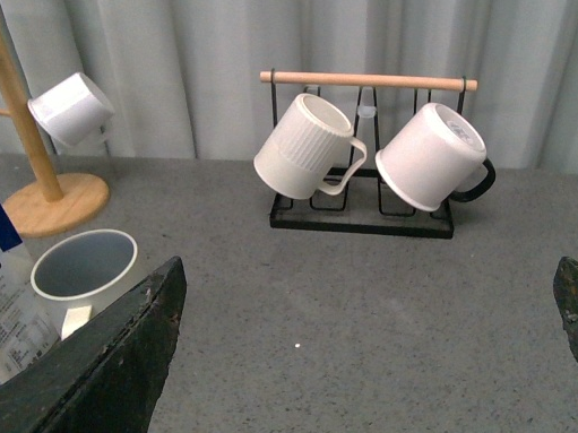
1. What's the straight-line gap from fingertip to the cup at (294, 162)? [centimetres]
39.2 centimetres
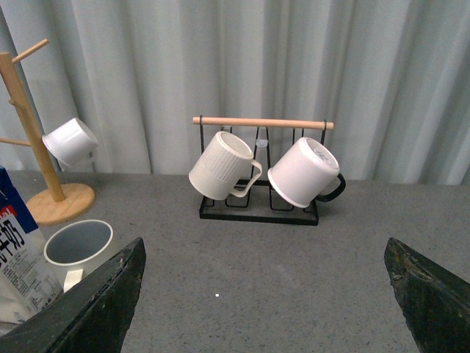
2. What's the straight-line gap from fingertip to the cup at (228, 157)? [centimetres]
37.7 centimetres
